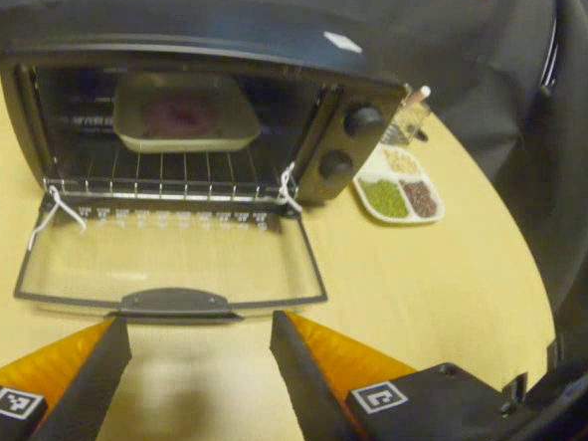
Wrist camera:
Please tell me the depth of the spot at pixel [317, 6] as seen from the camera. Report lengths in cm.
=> 47.5
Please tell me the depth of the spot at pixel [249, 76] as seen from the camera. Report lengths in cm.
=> 21.6
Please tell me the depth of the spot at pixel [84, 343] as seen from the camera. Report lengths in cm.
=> 10.5
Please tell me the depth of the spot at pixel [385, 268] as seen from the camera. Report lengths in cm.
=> 39.2
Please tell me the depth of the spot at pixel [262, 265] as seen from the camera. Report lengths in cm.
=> 33.5
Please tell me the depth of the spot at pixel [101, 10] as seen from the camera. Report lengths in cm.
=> 35.1
